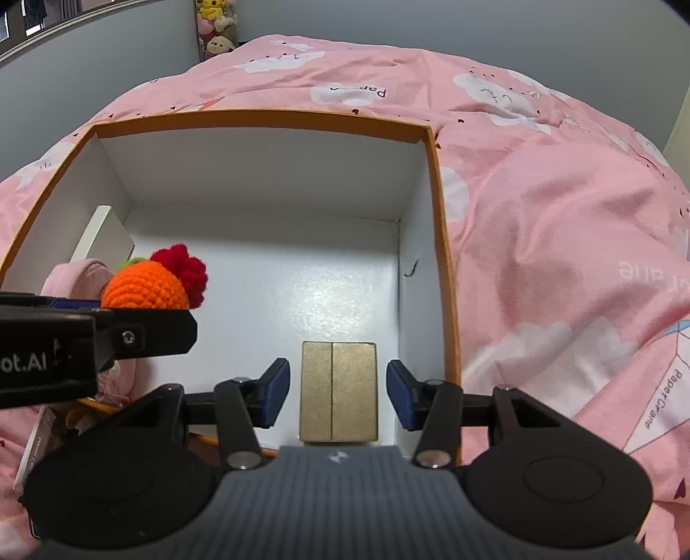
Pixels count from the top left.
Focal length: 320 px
<question>Which is closest to the camera between the point at (345, 503) and the pink quilt near (560, 216)?</question>
<answer>The point at (345, 503)</answer>
<question>From the camera's point of view, which is nearer: the point at (457, 226) or the point at (330, 384)?</question>
<answer>The point at (330, 384)</answer>
<question>How much distance separates the camera from the gold rectangular box near (338, 388)?</question>
<answer>17.2 cm</answer>
<question>dist the gold rectangular box near (338, 388) to the pink quilt near (560, 216)?</question>
<answer>24.2 cm</answer>
<question>In this picture, how far from the camera is the point at (556, 304)?</question>
<answer>20.1 cm</answer>
<question>Straight-line distance, the point at (457, 226) to the point at (556, 304)?</question>
<answer>12.7 cm</answer>
<question>what depth is the point at (233, 213) at</question>
<answer>29.8 cm</answer>
<question>how far apart the point at (233, 213) and the point at (284, 246)</question>
<answer>6.6 cm</answer>
